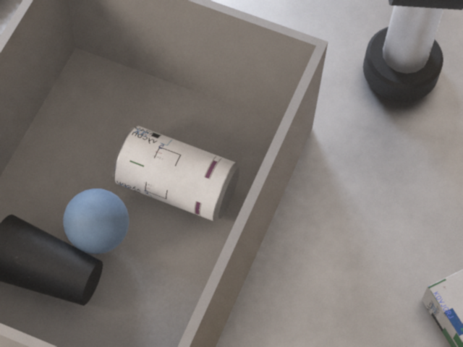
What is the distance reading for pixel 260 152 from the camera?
1.258 meters

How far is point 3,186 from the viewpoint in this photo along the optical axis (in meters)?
1.228

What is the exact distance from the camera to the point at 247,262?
3.780ft

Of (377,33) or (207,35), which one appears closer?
(207,35)

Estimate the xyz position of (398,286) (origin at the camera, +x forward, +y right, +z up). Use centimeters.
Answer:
(119.0, 17.5, -11.9)

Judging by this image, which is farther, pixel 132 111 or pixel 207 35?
pixel 132 111

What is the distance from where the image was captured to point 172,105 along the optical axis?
1283 mm

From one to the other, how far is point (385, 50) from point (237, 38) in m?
0.194

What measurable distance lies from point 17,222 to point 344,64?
0.429 meters

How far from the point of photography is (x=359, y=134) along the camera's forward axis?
50.24 inches

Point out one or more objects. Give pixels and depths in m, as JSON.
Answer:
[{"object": "cup", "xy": [45, 262], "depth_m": 1.120}]

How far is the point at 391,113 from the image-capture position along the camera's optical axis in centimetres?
129.0

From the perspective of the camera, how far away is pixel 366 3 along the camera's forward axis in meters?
1.363

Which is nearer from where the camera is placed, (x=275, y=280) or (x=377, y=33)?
(x=275, y=280)

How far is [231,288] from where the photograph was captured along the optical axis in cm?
110.5

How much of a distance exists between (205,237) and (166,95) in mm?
183

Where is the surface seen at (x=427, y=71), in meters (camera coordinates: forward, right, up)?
(1.277, 0.220, 0.114)

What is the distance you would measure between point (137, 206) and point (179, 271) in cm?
8.8
